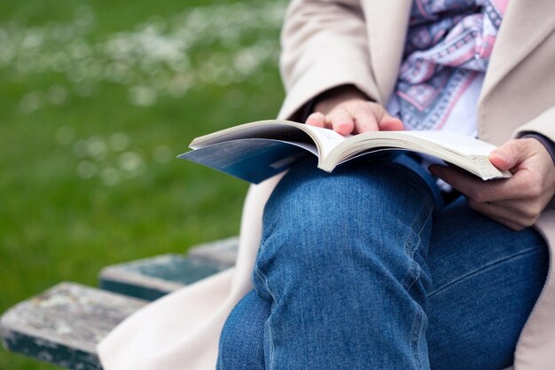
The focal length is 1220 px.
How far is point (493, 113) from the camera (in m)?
1.088
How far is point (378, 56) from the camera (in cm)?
116.3
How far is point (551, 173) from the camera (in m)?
0.991
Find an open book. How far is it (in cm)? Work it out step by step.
Location: (330, 149)
Opposite edges: (181, 154), (492, 149)
Apparent size = sqrt((492 - 181)**2 + (154 - 149)**2) = 311 px
Physical size ~ 25.0 cm
Depth = focal length * physical size / apparent size = 1220 * 25.0 / 311 = 98.1 cm
